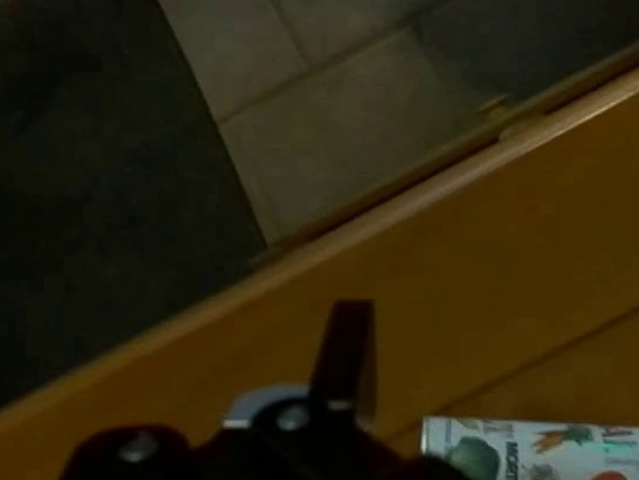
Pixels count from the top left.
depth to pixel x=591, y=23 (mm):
1146
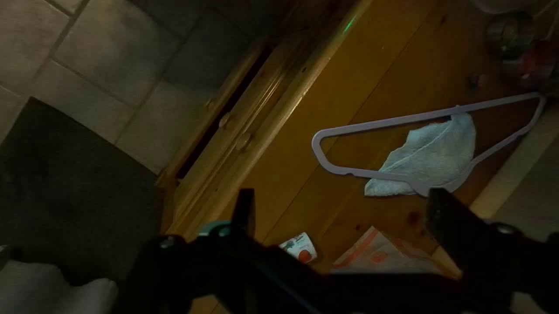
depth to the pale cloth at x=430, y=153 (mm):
486
